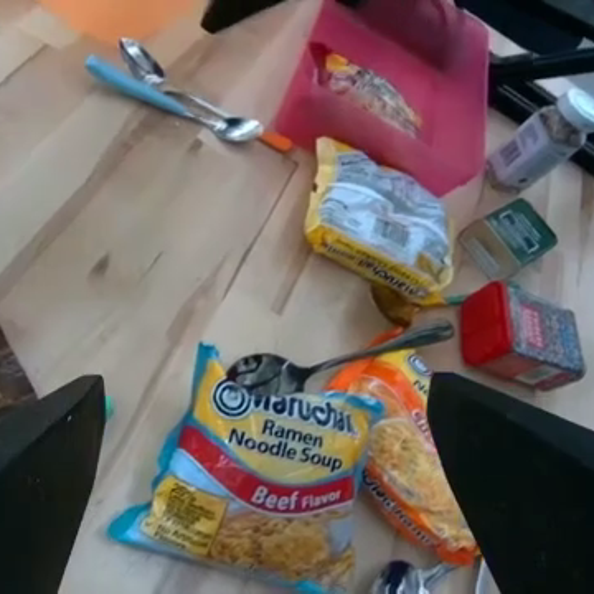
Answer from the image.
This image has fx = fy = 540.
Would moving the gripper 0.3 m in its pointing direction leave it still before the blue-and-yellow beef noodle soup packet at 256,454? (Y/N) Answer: N.
